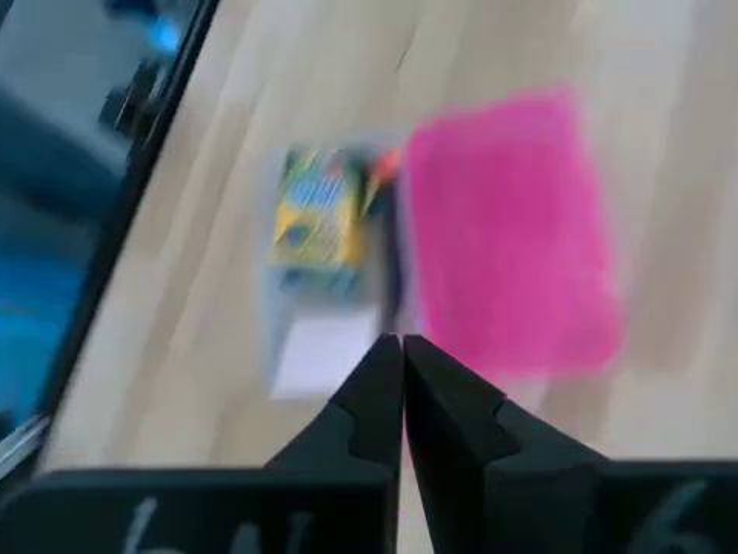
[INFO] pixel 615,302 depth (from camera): 0.391 metres
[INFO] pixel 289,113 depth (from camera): 0.497 metres
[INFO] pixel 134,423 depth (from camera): 0.459 metres
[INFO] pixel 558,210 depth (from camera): 0.408 metres
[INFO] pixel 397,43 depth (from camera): 0.488 metres
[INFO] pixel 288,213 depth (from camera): 0.421 metres
